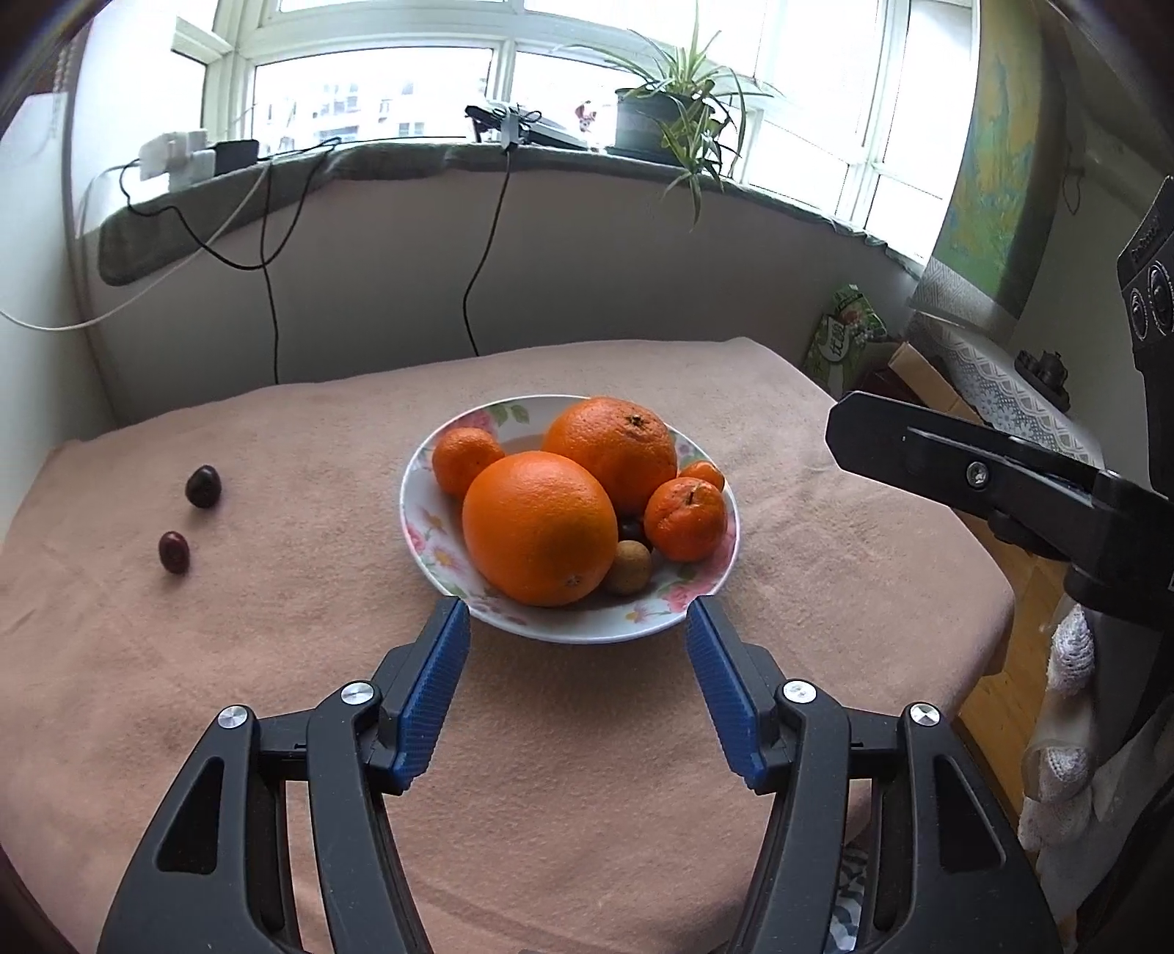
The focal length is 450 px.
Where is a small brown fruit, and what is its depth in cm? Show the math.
Pixel: (629, 566)
Endpoints: (620, 597), (640, 542)
Size in the image = sqrt((640 - 620)^2 + (597 - 542)^2) = 59 px
Actual size: about 2.7 cm
Depth = focal length * actual size / size in the image = 450 * 2.7 / 59 = 20.6 cm
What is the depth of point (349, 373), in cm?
46.8
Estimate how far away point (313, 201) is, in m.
0.328
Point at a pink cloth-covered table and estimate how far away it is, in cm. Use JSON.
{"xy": [220, 660], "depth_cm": 15.7}
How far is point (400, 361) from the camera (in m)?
0.489
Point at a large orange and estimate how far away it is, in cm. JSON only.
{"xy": [539, 528], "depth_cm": 17.1}
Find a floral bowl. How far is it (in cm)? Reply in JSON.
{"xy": [425, 514], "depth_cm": 21.7}
